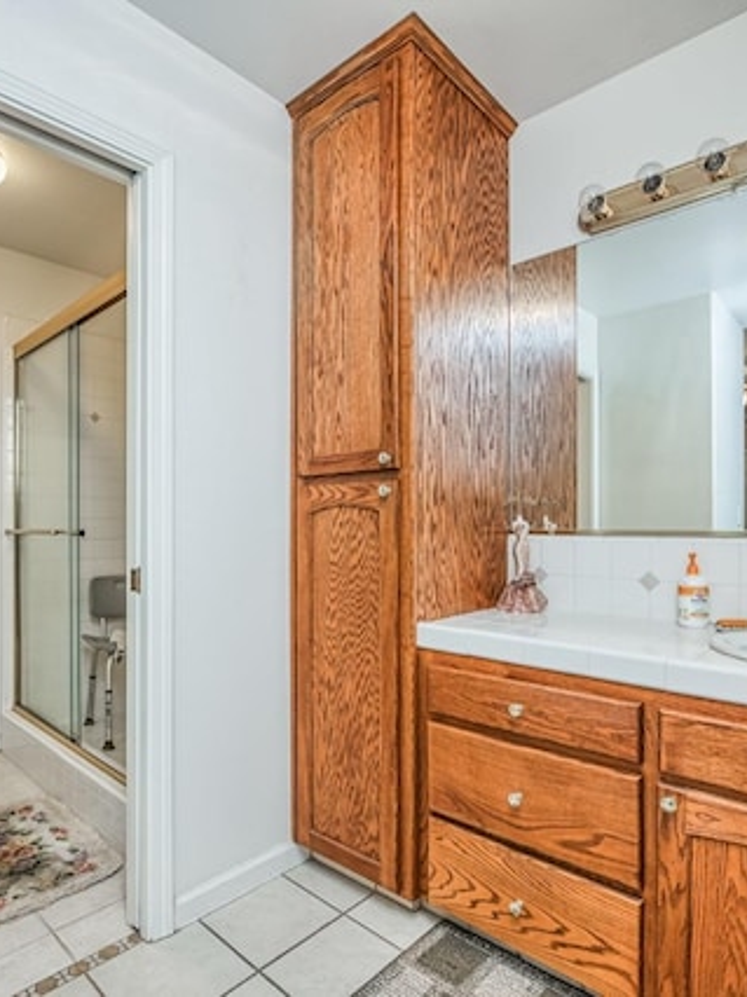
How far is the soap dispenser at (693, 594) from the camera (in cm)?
155.4
